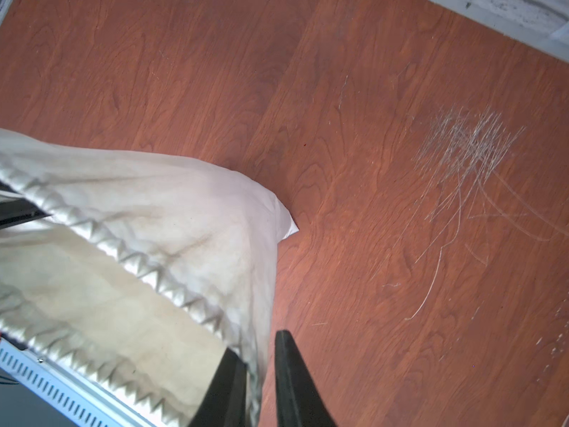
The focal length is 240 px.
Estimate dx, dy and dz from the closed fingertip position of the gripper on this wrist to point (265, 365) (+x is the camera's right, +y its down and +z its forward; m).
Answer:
(0.001, -0.002, -0.016)

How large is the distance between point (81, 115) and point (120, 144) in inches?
3.56

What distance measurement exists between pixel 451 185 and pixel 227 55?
40.5 centimetres

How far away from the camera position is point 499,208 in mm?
390

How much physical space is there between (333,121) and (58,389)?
0.611 metres

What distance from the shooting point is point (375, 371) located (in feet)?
1.246

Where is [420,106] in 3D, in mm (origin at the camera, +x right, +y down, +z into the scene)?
(210, -156, 393)

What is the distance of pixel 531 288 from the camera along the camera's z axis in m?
0.387

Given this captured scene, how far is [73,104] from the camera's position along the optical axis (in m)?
0.384

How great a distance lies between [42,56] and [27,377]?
52.1 cm

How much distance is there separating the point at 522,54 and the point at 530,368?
1.420ft

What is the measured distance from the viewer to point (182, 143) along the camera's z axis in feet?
1.261

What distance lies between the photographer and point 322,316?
15.00 inches

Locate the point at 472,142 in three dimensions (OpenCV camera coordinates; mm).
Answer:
(284, -102, 392)

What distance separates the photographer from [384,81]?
1.290 ft

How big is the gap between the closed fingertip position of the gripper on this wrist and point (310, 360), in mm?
330

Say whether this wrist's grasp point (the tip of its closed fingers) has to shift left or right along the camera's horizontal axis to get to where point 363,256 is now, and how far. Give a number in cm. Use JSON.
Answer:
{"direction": "right", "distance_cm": 12.9}

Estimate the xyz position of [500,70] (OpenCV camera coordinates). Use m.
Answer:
(0.329, -0.205, 0.396)

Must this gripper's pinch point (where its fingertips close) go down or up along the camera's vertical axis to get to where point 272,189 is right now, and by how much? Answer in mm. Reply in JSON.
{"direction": "up", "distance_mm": 86}

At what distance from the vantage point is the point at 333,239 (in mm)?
384

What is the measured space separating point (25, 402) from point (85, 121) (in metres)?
0.454

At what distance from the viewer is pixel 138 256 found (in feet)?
0.245
